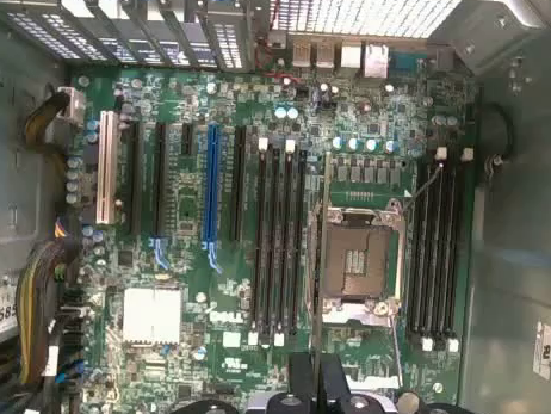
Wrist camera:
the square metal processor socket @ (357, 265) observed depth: 36.9 centimetres
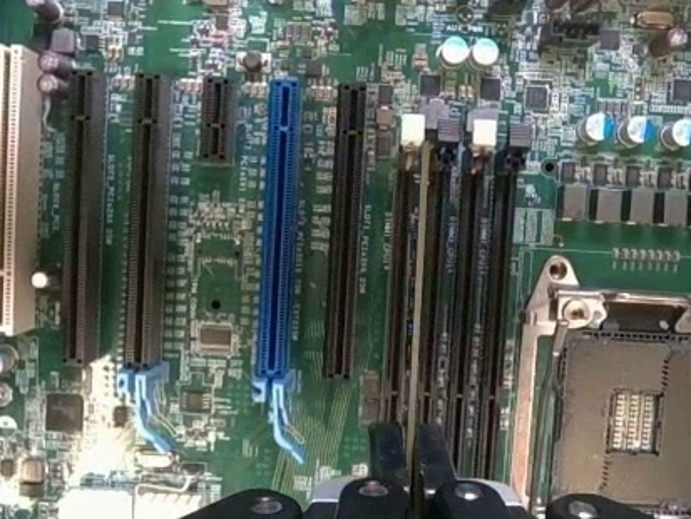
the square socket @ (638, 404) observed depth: 20.8 centimetres
